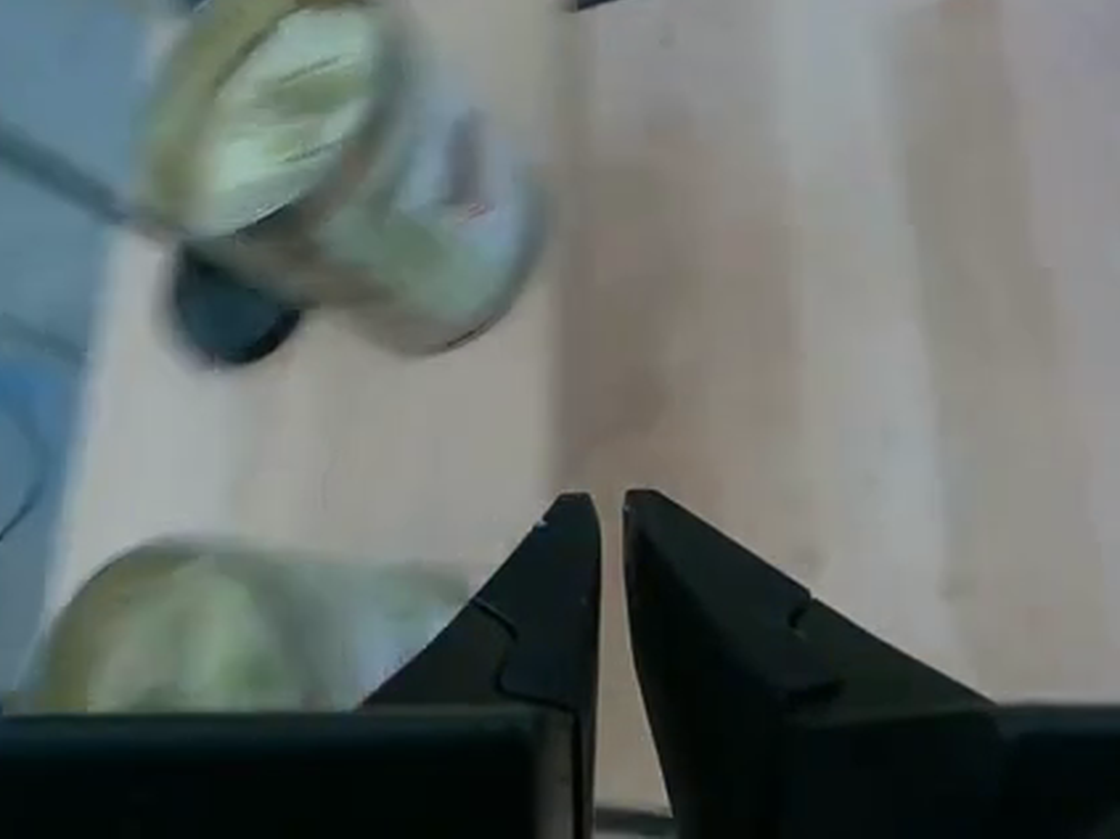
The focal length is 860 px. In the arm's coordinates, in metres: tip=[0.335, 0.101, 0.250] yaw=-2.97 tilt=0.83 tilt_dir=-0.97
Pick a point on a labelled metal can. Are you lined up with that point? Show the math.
Labelled metal can: pixel (401, 244)
Going straight down, the gripper lands at: (826, 651)
Gap right in the picture ≈ -0.063 m
Gap up in the picture ≈ 0.080 m
Picture right, in the arm's axes = (cos(yaw), sin(yaw)) = (cos(-2.97), sin(-2.97)) = (-0.985, -0.171)
Picture up, in the arm's axes = (-sin(yaw), cos(yaw)) = (0.171, -0.985)
Move = gap right · picture right + gap up · picture up = -0.063 · (-0.985, -0.171) + 0.080 · (0.171, -0.985) = (0.076, -0.068) m
Target = tip + move = (0.335, 0.101) + (0.076, -0.068) = (0.411, 0.033) m
Distance to move = √(0.076² + (-0.068)²) = 0.102 m
Lined up (within 0.02 m)? 0.102 ≥ 0.02, so no
